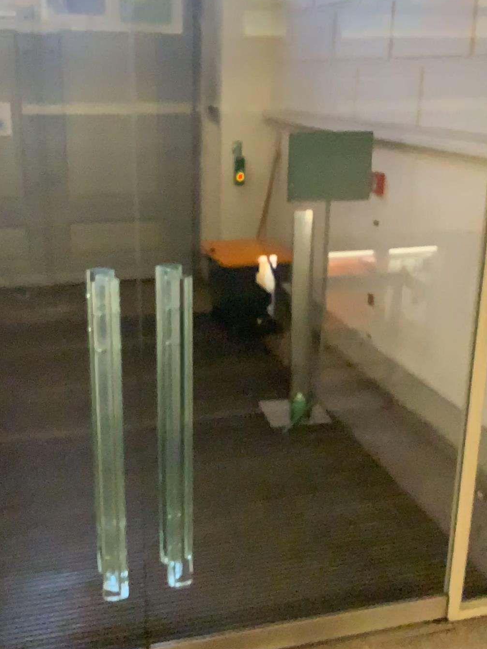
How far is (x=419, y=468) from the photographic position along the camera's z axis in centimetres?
443

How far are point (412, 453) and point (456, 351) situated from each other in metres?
0.64

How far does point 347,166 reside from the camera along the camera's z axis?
4.57m

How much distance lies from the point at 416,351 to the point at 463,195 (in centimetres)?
107

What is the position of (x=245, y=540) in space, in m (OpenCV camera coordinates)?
(0.01, 1.03, 3.77)

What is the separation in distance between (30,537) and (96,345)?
158 centimetres

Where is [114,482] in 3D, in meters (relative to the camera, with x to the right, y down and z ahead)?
(-0.45, 0.55, 2.69)

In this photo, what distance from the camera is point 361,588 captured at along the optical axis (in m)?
3.44

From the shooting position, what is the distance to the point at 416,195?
4.82 metres

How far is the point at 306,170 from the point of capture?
4.63 metres

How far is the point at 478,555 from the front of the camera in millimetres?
3682

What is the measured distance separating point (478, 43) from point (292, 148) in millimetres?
1175

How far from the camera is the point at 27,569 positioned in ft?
11.5

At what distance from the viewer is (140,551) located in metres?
2.82

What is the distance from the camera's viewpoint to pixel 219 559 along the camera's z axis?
3610 millimetres

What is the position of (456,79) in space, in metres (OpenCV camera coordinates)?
(1.16, -1.34, 4.29)
